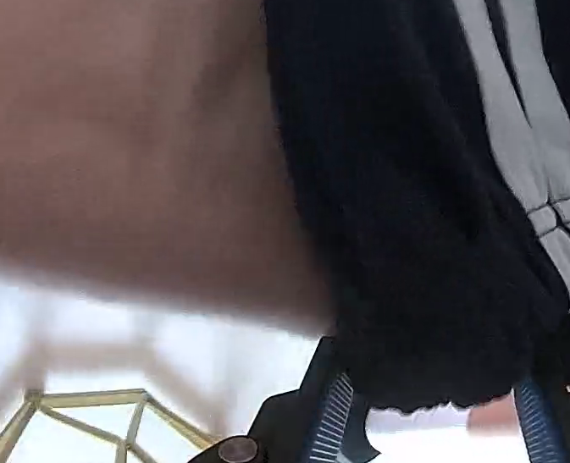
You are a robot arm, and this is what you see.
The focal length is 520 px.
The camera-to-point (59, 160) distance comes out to 88 mm.
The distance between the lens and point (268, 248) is 109 mm.
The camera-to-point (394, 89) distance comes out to 103 mm.
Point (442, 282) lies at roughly 102 mm from the camera.
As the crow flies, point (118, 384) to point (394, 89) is 526 mm.
